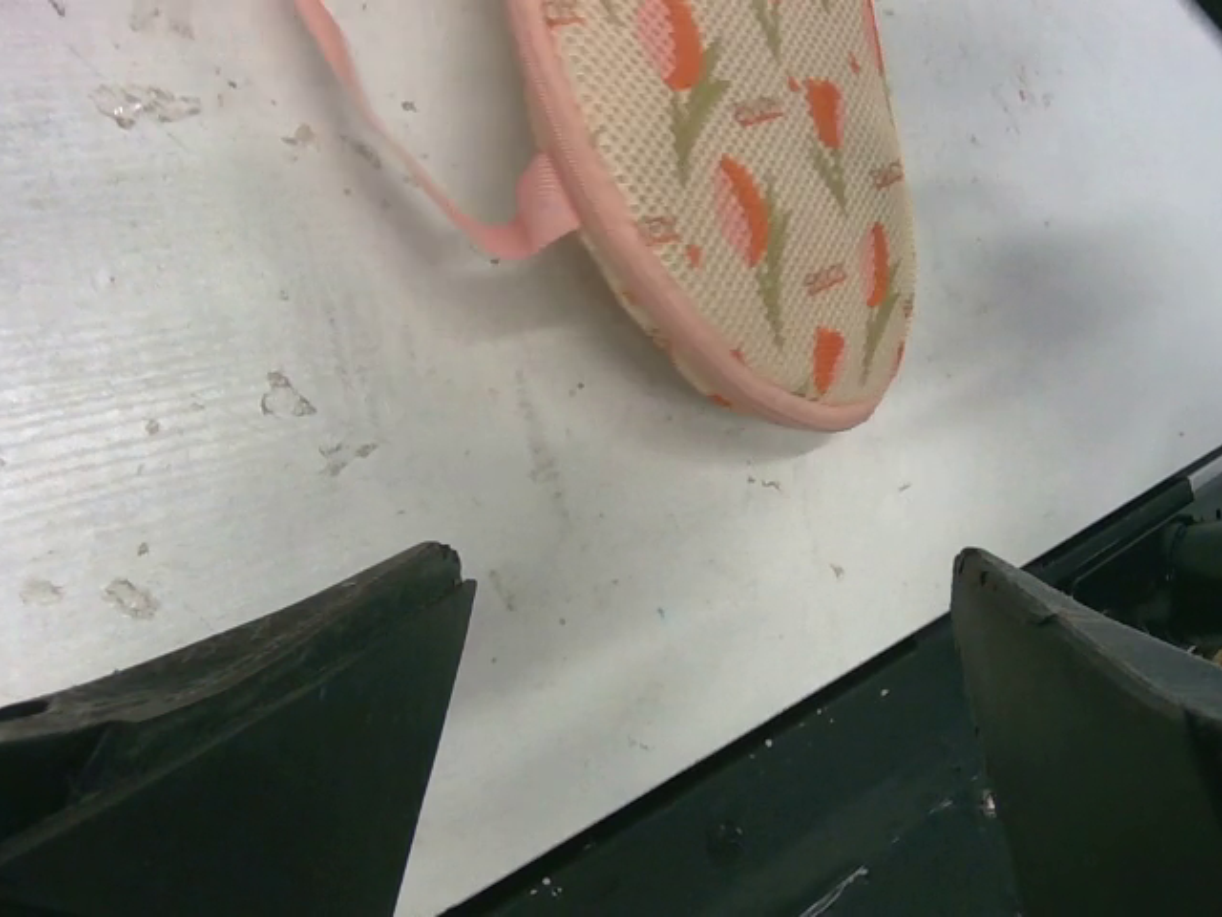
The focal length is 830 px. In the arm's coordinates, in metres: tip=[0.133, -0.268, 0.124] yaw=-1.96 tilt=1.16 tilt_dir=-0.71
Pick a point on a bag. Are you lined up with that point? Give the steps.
Bag: at (716, 170)
Spot straight below the gripper: (490, 578)
Gap right in the image ≈ 0.033 m
Gap up in the image ≈ 0.109 m
Image right, in the arm's axes = (cos(yaw), sin(yaw)) = (cos(-1.96), sin(-1.96)) = (-0.379, -0.925)
Image up, in the arm's axes = (-sin(yaw), cos(yaw)) = (0.925, -0.379)
Move = gap right * image right + gap up * image up = 0.033 * (-0.379, -0.925) + 0.109 * (0.925, -0.379) = (0.088, -0.072) m
Goal = tip + move = (0.133, -0.268) + (0.088, -0.072) = (0.221, -0.340) m
Distance to move = sqrt(0.088^2 + (-0.072)^2) = 0.114 m
Lined up (within 0.02 m)? 0.114 >= 0.02, so no
